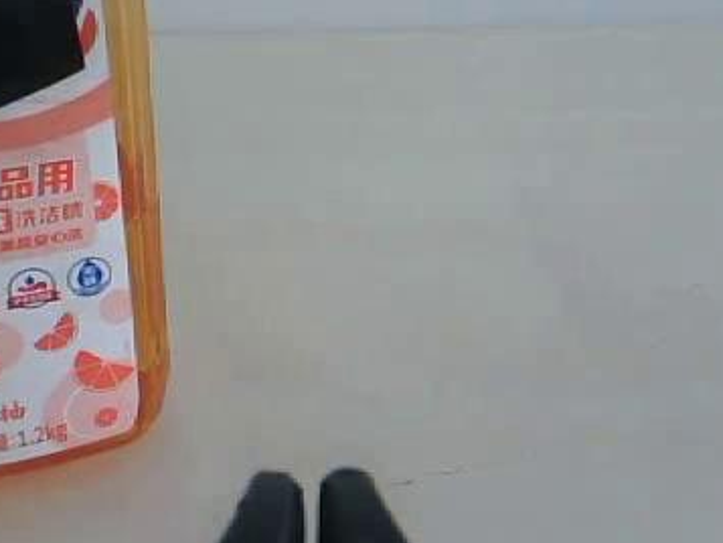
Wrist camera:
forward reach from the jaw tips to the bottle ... 17.2cm
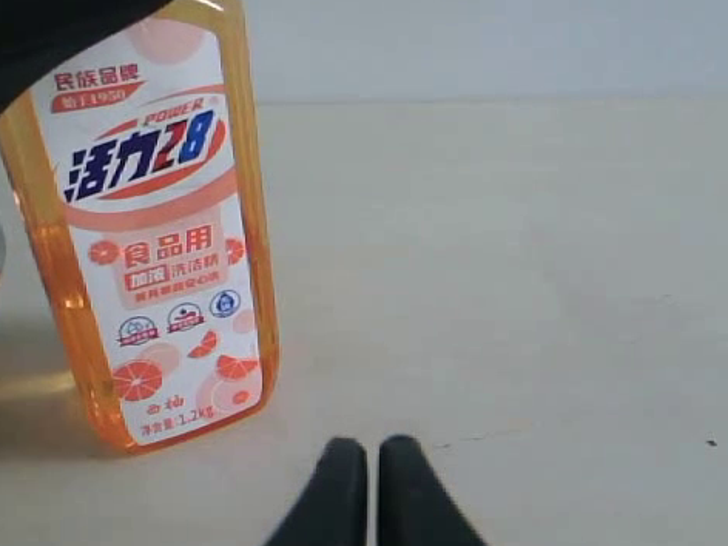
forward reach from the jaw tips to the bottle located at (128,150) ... 16.4cm
